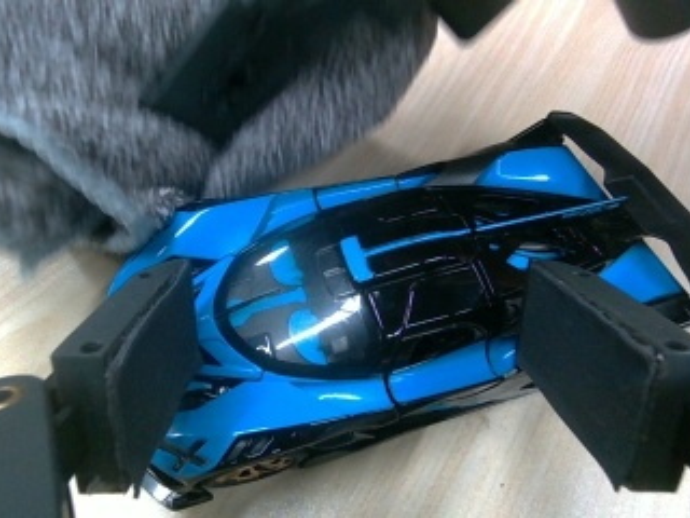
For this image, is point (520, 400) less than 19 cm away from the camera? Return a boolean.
true

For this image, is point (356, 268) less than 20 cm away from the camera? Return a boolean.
true

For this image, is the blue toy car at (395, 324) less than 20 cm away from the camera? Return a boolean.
true

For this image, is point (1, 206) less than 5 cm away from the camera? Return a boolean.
false

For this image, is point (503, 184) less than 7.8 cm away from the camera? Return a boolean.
false

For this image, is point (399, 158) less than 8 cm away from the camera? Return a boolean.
false

